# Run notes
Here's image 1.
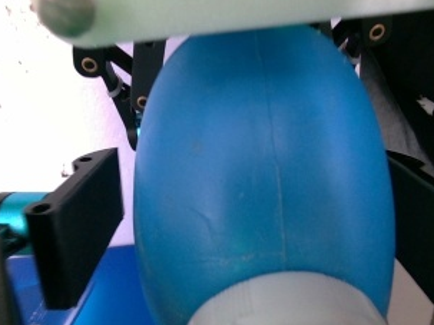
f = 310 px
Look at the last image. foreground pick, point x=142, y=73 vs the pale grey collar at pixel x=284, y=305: the pale grey collar at pixel x=284, y=305
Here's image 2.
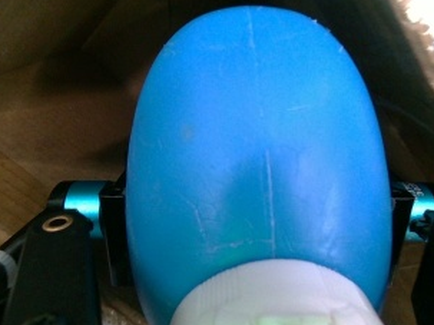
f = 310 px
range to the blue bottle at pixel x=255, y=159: 0.07 m
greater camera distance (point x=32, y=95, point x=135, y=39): point x=135, y=39
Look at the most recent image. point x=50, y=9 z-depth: 0.10 m
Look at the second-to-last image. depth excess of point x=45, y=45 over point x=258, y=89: 0.17 m
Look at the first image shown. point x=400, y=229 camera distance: 0.09 m
